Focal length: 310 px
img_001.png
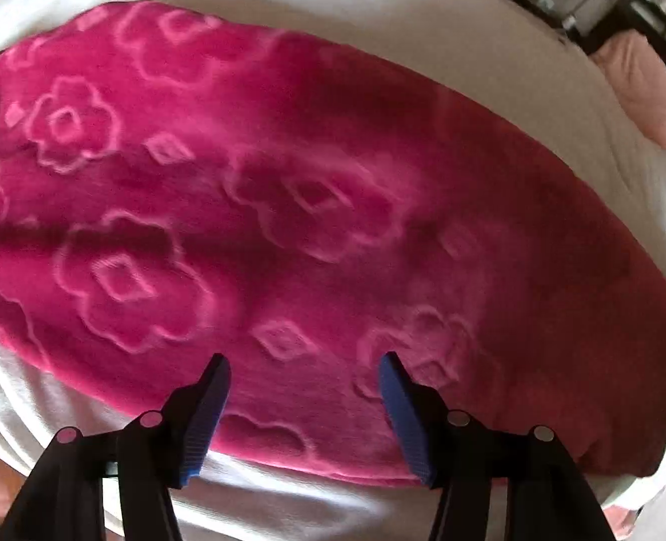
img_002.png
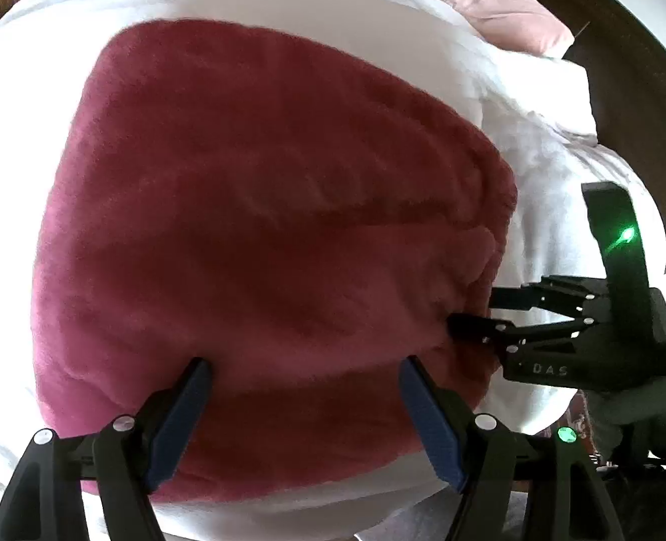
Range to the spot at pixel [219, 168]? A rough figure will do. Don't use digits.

four inches

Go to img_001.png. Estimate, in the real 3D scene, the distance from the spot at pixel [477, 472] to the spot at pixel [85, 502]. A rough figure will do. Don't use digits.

four inches

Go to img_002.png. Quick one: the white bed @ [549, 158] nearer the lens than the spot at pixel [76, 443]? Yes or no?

no

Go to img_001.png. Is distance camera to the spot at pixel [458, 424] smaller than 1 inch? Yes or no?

no

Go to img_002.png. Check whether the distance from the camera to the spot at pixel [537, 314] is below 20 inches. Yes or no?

yes

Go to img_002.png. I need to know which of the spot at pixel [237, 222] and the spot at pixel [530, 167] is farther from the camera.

the spot at pixel [530, 167]

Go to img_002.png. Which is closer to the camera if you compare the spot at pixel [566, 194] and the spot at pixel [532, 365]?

the spot at pixel [532, 365]

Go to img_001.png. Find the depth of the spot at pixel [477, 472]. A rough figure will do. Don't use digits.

two inches

